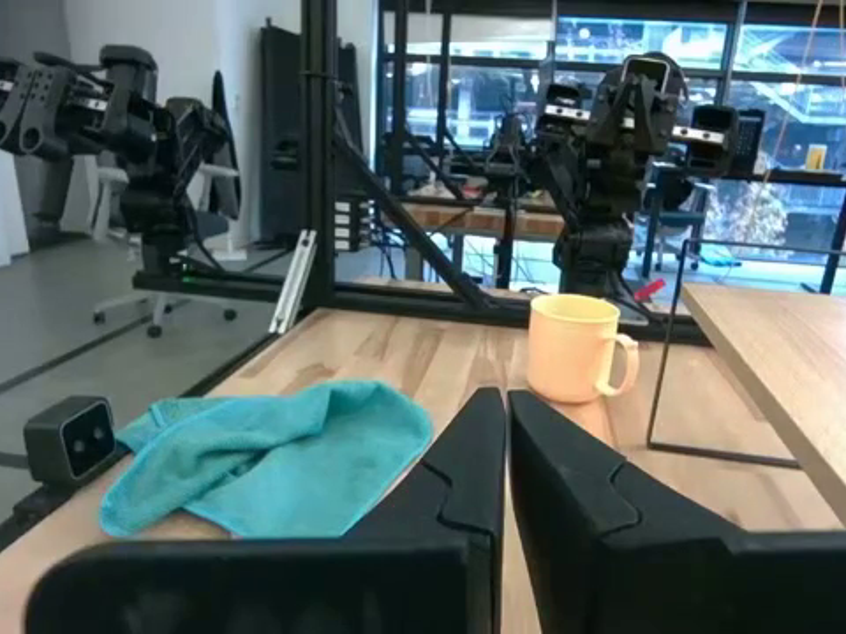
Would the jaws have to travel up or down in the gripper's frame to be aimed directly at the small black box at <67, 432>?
Move down.
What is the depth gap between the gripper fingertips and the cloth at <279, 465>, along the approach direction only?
Roughly 24.8 cm ahead of the tips.
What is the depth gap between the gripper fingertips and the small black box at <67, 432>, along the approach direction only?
Roughly 22.3 cm ahead of the tips.
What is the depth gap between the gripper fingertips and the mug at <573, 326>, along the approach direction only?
Roughly 40.3 cm ahead of the tips.
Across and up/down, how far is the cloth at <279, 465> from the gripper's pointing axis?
It's 14.2 cm to the left and 18.9 cm down.
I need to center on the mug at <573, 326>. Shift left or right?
Pretty sure it's right.
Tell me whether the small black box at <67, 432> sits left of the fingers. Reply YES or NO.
YES
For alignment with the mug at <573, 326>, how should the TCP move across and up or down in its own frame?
Aligning the claw with the mug at <573, 326> in gripper coordinates takes 9.1 cm to the right and 14.5 cm down.
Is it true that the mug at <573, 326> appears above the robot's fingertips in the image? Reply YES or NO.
YES.
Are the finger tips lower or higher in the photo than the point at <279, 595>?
In the photo, the finger tips appear higher than the point at <279, 595>.
